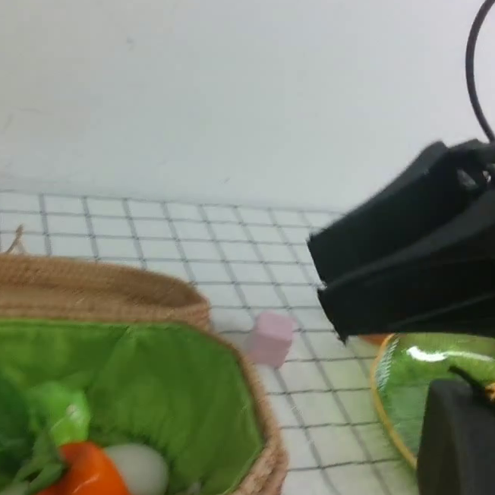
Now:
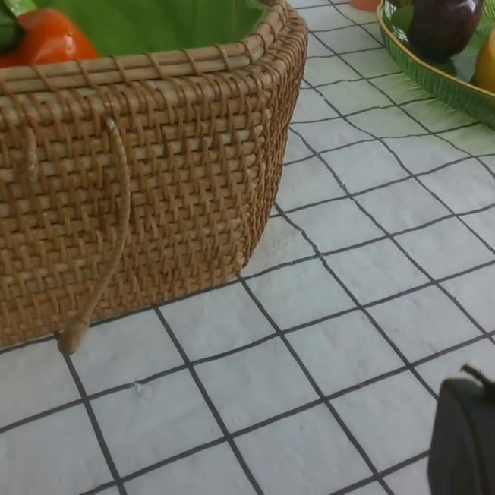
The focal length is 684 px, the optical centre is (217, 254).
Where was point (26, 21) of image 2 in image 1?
[71, 458]
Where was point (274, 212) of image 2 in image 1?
out of view
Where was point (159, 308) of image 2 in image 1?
out of view
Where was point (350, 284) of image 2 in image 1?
out of view
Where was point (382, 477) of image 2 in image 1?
out of view
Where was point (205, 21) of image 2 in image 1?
[212, 423]
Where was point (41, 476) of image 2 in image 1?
out of view
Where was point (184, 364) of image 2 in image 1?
out of view
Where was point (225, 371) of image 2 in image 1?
out of view
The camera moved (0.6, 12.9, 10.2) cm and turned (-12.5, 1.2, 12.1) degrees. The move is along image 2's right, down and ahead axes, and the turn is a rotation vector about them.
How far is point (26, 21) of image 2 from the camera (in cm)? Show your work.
In image 1: (71, 458)
Lens distortion: small
With the camera's turn undone = (71, 458) rotated by (12.5, -1.2, -12.1) degrees = (92, 331)
Shift in y = 331 − 21 = 310 px
Pixels from centre = 331 − 254 = 77 px
Depth = (focal length × move down − pixels from centre × move ahead) / shift = (684 × 12.9 − 77 × 10.2) / 310 = (8823.6 − 785.4) / 310 = 8038.2 / 310 = 25.9 cm
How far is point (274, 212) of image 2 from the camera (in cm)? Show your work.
In image 1: out of view, so can't triangulate
Depth ≈ 40.2 cm
